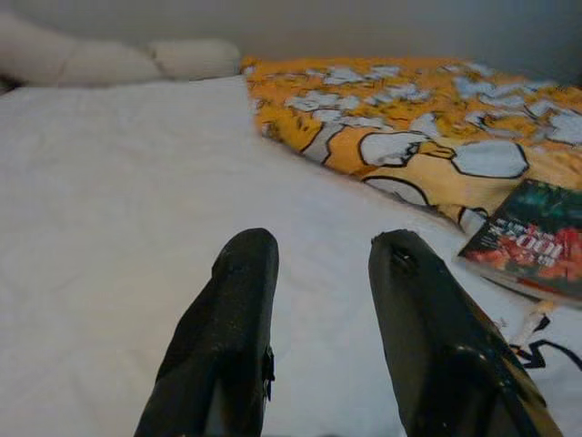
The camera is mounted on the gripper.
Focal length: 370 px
distance camera to the surface at (537, 176) (centimeters): 53.0
distance camera to the surface at (403, 86) (centimeters): 105.5
range to the surface at (245, 84) (centimeters): 110.8
the surface at (366, 154) depth estimate (centimeters): 58.4
